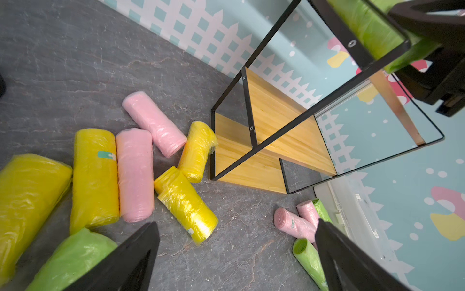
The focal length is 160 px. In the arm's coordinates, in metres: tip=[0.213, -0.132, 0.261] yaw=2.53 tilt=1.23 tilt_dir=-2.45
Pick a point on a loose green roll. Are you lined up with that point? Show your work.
Loose green roll: at (75, 257)
Spot straight below the gripper: (141, 262)
Error right in the picture ≈ -0.079 m
Error up in the picture ≈ 0.000 m
Picture right, in the arm's axes = (cos(yaw), sin(yaw)) = (cos(2.53), sin(2.53)) = (-0.819, 0.574)
Picture up, in the arm's axes = (-sin(yaw), cos(yaw)) = (-0.574, -0.819)
Move = error right * picture right + error up * picture up = -0.079 * (-0.819, 0.574) + 0.000 * (-0.574, -0.819) = (0.065, -0.045) m
Target = tip + move = (0.213, -0.132) + (0.065, -0.045) = (0.278, -0.177) m
Distance to move = sqrt(0.065^2 + (-0.045)^2) = 0.079 m
Lined up (within 0.02 m)? 0.079 >= 0.02, so no
